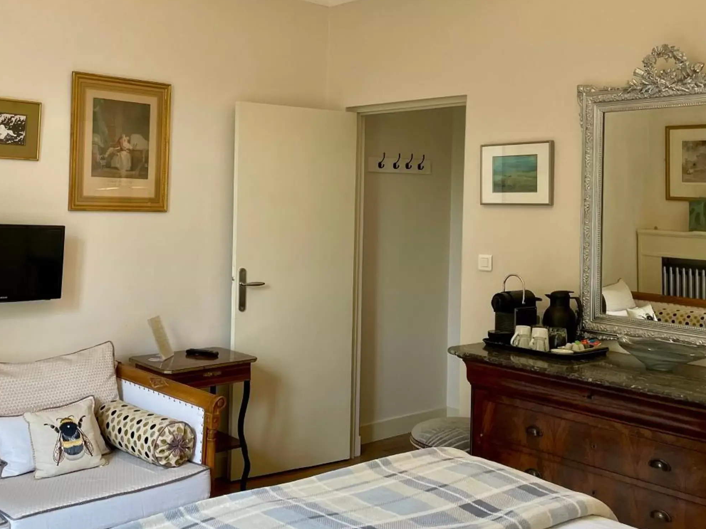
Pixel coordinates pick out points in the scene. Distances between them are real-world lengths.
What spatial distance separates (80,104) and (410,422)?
10.5 ft

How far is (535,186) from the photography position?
151 inches

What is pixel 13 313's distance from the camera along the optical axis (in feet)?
11.4

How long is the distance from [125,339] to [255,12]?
1990mm

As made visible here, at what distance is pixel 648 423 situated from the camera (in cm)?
303

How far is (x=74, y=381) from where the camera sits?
340 centimetres

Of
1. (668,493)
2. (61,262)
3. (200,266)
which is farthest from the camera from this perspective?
(200,266)

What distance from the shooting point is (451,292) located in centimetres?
579

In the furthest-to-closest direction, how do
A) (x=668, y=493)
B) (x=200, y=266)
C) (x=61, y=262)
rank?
(x=200, y=266) → (x=61, y=262) → (x=668, y=493)

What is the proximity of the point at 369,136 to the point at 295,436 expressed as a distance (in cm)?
198

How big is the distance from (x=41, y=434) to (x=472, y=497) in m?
1.81

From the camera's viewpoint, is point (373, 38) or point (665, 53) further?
point (373, 38)

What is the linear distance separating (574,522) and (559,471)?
1.21 m

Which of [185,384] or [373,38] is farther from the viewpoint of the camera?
[373,38]

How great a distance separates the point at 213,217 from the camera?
168 inches

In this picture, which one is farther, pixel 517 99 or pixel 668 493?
pixel 517 99

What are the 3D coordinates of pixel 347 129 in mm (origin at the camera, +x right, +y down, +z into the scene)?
(-33, -812, 4675)

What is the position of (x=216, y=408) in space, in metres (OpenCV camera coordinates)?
(-0.55, 0.58, 3.15)

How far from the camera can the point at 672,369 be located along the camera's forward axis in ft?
10.8

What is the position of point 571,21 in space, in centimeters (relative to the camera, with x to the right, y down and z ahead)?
(102, -114, 371)

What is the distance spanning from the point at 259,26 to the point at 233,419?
2235mm

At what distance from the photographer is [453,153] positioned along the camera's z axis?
570 cm

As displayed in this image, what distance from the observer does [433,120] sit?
553cm
